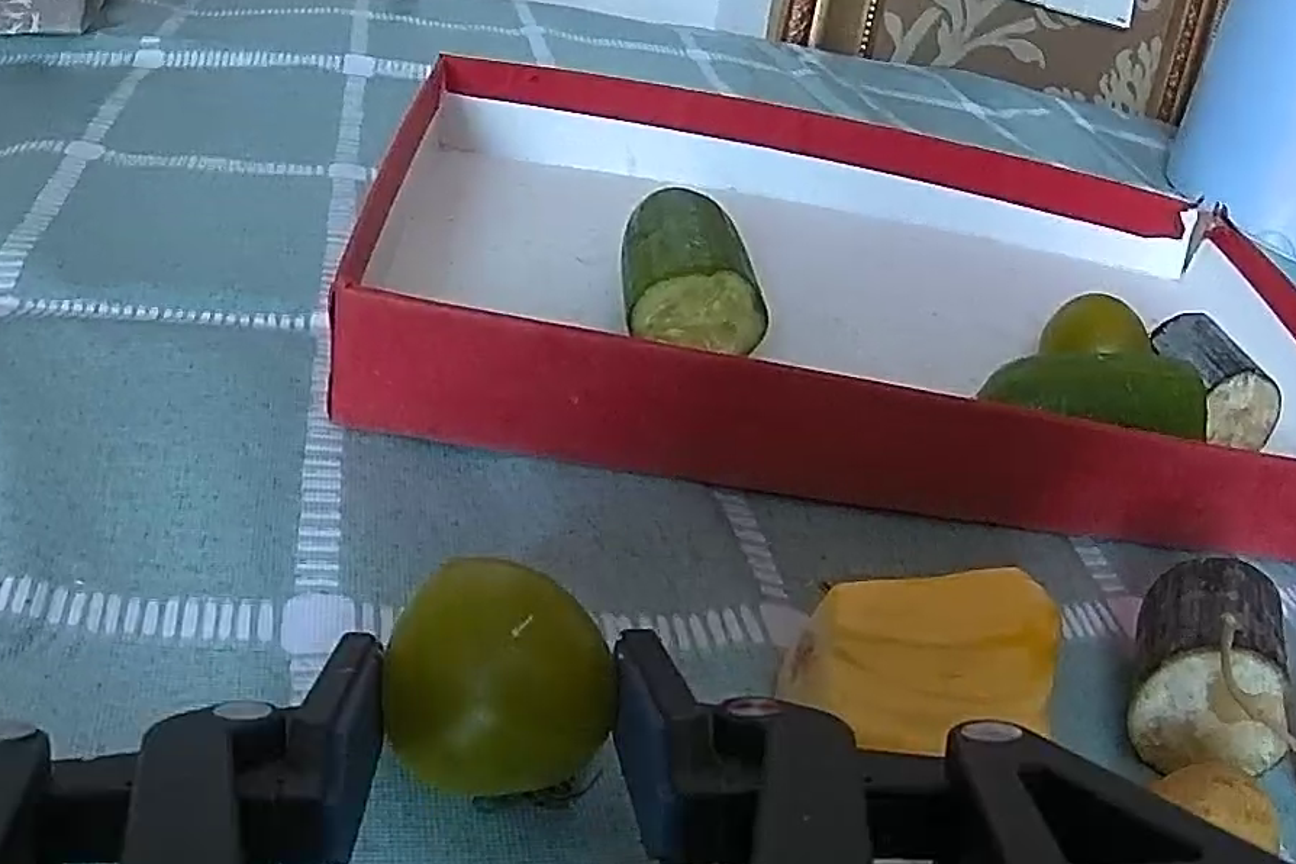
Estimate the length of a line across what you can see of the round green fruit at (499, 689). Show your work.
Actual span ≈ 3.2 cm
Opposite edges: (499, 558), (499, 799)
Span in pixels = 799 - 558 = 241 px
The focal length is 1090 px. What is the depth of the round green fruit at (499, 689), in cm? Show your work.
Distance = focal length · actual span / span in pixels = 1090 · 3.2 / 241 = 14.5 cm
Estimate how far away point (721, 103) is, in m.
0.37
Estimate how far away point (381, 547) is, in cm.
20.3
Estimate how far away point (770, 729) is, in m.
0.10
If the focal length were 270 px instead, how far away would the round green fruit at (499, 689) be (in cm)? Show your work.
Distance = focal length · actual span / span in pixels = 270 · 3.2 / 241 = 3.6 cm
